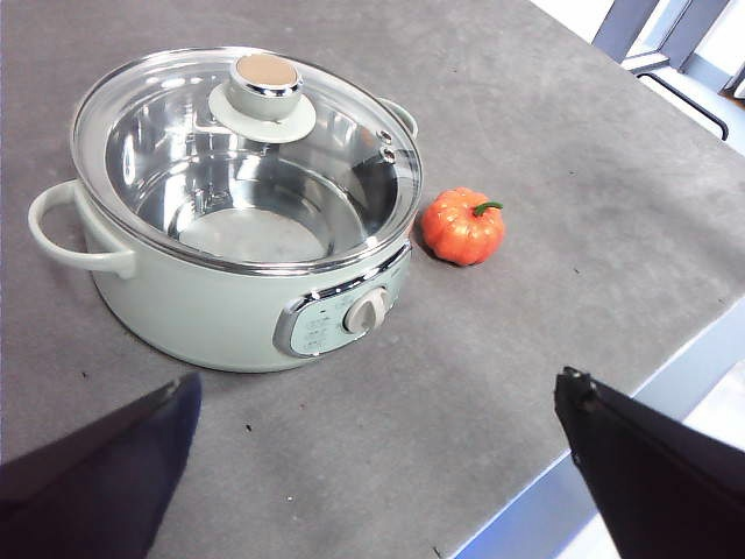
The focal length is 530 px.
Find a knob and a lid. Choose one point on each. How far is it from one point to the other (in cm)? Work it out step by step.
Knob: at (366, 315), depth ~ 37.4 cm
Lid: at (245, 160), depth ~ 48.3 cm
Gap across the image ~ 17.6 cm
Depth gap = 48.3 - 37.4 = 10.9 cm
Straight-line distance = sqrt(gap across the image**2 + depth gap**2) = sqrt(17.6**2 + 10.9**2) = 20.7 cm
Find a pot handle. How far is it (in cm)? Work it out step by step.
Position in the image: (118, 262)
Edge pixels: (55, 259), (99, 225)
Apparent size = sqrt((99 - 55)**2 + (259 - 225)**2) = 56 px
True size ~ 3.3 cm
Distance from the camera = focal length * true size / apparent size = 530 * 3.3 / 56 = 31.2 cm
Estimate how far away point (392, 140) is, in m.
0.44
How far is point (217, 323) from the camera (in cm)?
34.3
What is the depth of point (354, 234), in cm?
47.7
